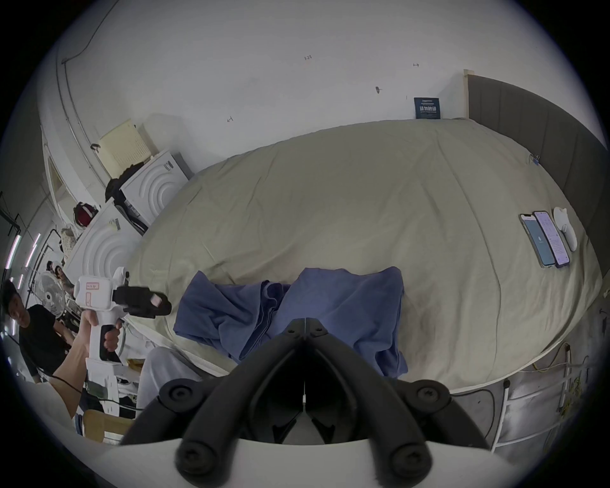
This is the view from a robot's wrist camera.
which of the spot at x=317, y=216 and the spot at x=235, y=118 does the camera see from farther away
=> the spot at x=235, y=118
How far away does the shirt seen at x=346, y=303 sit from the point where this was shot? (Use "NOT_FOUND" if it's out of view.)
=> 212 mm
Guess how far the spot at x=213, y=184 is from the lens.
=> 819 mm
